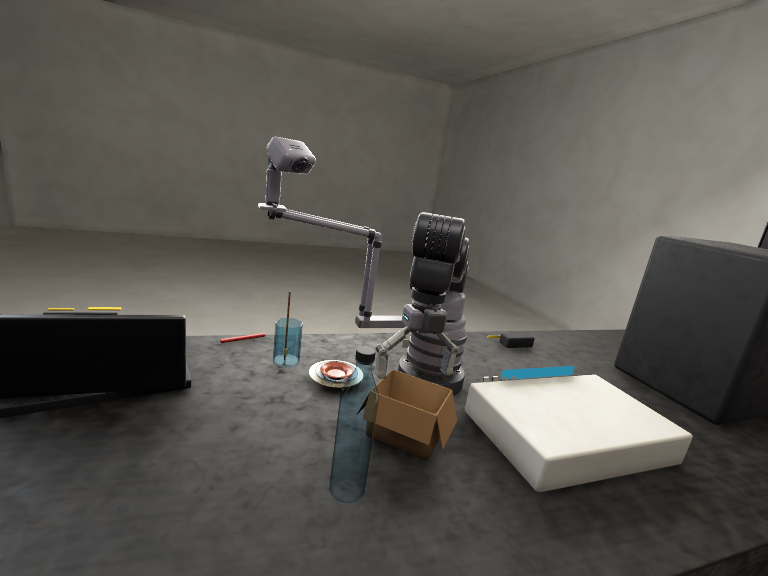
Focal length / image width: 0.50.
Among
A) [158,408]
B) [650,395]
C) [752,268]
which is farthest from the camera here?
[650,395]

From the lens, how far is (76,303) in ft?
11.27

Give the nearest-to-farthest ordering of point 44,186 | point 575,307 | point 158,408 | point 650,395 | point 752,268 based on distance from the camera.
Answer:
point 158,408 < point 752,268 < point 650,395 < point 575,307 < point 44,186

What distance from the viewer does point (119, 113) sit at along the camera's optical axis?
562.5 cm

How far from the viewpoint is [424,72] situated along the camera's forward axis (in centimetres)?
648.9

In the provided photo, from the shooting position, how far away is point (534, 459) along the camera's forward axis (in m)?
0.84

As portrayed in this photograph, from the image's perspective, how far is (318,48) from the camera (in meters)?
5.99

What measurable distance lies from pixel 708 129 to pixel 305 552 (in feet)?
13.83

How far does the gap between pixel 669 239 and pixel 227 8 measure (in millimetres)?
5533

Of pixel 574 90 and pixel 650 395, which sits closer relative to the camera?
pixel 650 395

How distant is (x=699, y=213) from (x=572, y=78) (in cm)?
226.0

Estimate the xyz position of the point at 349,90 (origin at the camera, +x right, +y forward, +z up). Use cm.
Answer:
(-56.6, 655.2, 323.9)

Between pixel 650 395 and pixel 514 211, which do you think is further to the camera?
pixel 514 211

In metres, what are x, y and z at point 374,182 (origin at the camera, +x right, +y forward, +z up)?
(-0.171, 7.172, 1.894)

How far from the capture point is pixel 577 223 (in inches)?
176.99

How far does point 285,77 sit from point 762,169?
5896mm

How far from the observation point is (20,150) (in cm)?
538.8

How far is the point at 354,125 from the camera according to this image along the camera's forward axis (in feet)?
22.15

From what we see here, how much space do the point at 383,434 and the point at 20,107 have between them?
22.961ft

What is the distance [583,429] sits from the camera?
3.055 ft

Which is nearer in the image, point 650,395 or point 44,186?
point 650,395

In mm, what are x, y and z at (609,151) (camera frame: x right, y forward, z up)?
(2337, 4140, 1414)

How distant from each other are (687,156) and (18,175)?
788.0 centimetres
